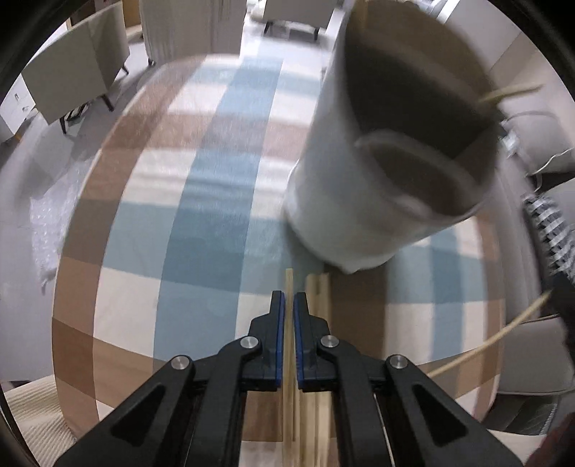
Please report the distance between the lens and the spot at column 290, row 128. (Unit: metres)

Roughly 0.228 m.

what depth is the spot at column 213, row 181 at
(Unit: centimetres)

About 19.3 cm.

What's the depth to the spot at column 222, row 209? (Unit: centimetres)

It's roughly 18.7 cm from the lens.

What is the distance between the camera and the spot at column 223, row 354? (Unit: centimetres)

Roughly 7.1 cm.

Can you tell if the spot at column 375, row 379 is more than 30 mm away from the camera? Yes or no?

Yes.

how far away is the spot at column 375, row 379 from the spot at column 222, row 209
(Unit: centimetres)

17.1 cm or so.

